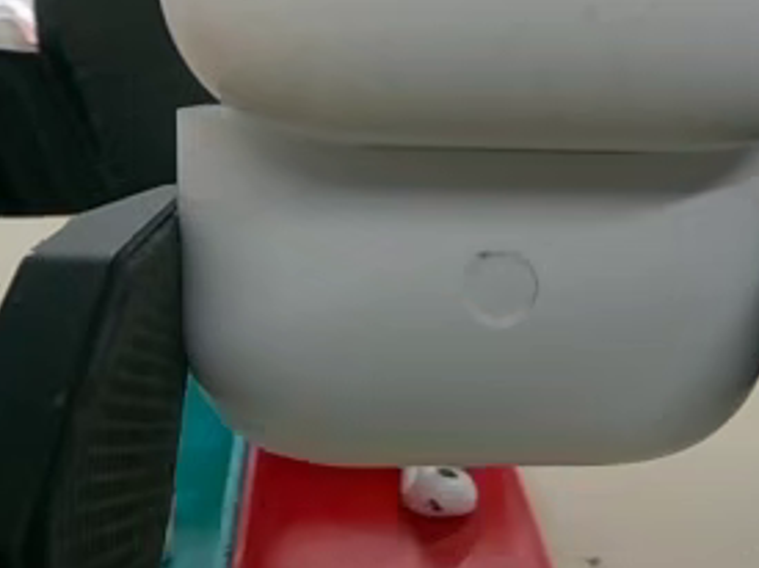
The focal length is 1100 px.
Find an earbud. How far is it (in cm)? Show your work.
Position in the image: (437, 492)
Endpoints: (401, 492), (476, 492)
Apparent size = 476 − 401 = 75 px
True size ≈ 2.2 cm
Depth = focal length × true size / apparent size = 1100 × 2.2 / 75 = 32.3 cm
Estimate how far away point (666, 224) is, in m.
0.086
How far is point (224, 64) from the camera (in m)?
0.080
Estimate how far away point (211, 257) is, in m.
0.089
